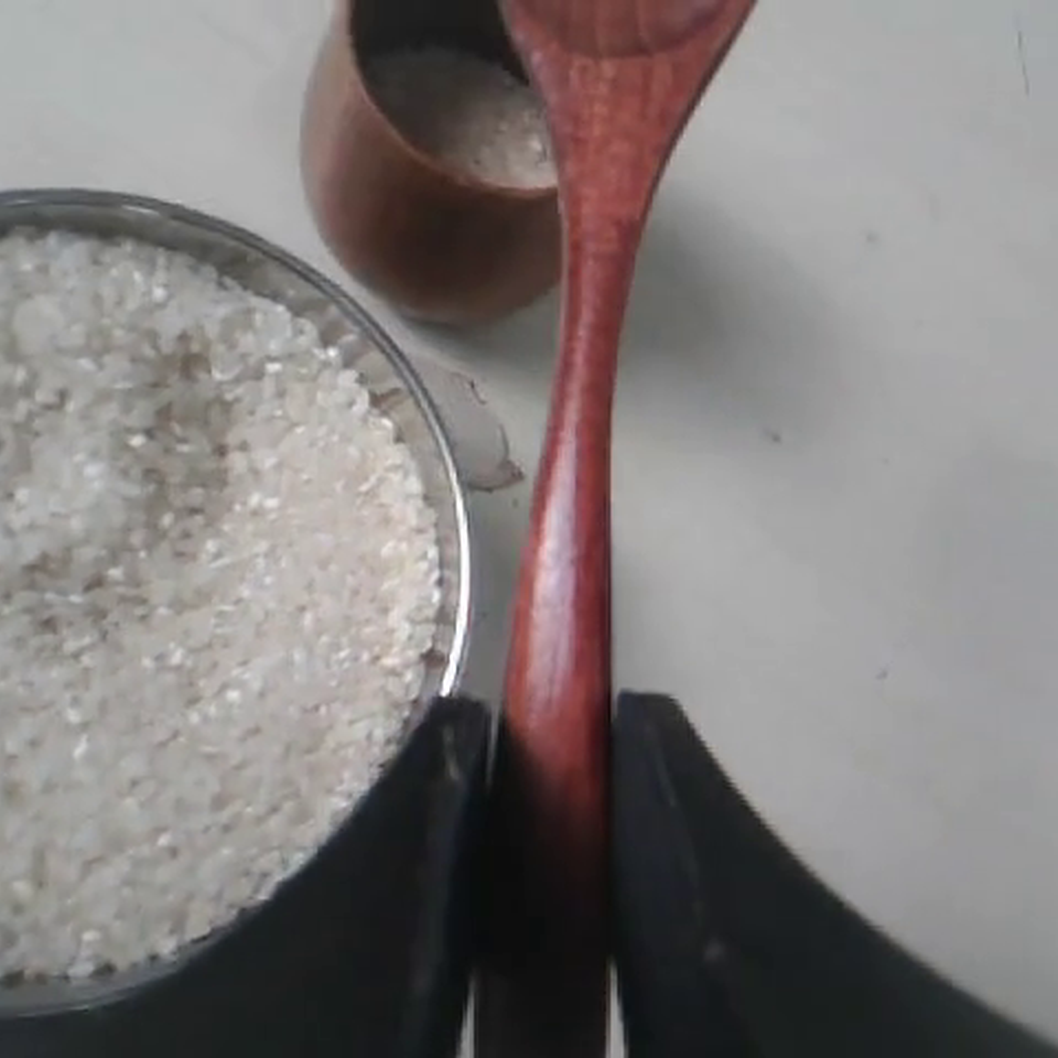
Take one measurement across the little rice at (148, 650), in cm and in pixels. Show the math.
True size ~ 12.7 cm
Endpoints: (148, 247), (148, 957)
Size in the image = 957 - 247 = 710 px
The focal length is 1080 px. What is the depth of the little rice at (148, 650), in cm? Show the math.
Depth = focal length * true size / size in the image = 1080 * 12.7 / 710 = 19.3 cm
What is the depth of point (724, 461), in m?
0.300
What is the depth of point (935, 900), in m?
0.290
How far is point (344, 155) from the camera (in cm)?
22.3
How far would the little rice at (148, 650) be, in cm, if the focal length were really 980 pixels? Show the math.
Depth = focal length * true size / size in the image = 980 * 12.7 / 710 = 17.5 cm
